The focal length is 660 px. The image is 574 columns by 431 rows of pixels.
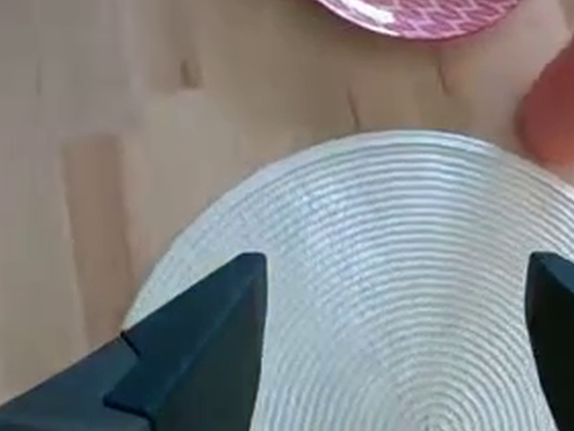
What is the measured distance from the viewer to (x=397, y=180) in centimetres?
41.1

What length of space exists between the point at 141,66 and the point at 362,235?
0.168 meters

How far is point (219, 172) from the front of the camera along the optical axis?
39.7cm

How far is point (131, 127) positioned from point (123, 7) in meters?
0.079

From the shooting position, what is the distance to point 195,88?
1.328ft

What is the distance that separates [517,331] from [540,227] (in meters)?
0.069

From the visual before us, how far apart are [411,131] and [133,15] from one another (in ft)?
0.615

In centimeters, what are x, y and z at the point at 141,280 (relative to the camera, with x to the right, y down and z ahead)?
(-7.9, 3.6, 37.8)

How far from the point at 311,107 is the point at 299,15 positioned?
64mm

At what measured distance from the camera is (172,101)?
0.401 metres

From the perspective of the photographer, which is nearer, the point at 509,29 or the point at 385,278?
the point at 385,278

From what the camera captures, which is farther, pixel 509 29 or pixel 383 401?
pixel 509 29

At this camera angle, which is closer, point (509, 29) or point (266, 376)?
point (266, 376)

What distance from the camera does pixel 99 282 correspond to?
1.230ft

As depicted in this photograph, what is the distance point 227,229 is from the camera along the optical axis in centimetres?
39.0

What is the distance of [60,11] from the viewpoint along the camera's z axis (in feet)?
1.321

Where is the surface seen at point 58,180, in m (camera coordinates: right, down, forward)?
(-0.127, -0.020, 0.383)

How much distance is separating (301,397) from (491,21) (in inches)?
10.57

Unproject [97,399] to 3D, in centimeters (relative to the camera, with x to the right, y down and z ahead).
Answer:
(-1.7, 1.7, 6.3)

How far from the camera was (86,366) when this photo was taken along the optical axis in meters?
0.070

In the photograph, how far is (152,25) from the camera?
0.410 metres
